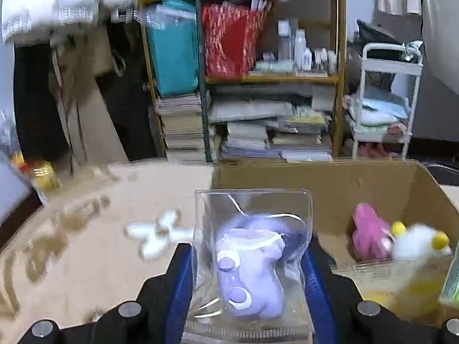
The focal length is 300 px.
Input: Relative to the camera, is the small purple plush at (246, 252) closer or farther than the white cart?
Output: closer
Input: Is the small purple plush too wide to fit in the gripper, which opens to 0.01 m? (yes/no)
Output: yes
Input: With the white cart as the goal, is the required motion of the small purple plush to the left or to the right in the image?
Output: right
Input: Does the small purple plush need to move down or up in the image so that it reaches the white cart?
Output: up
